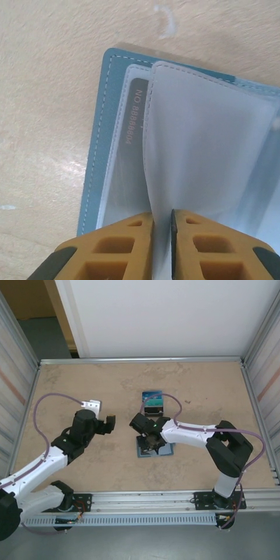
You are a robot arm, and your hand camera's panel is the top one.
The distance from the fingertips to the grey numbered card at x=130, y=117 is 2 inches.
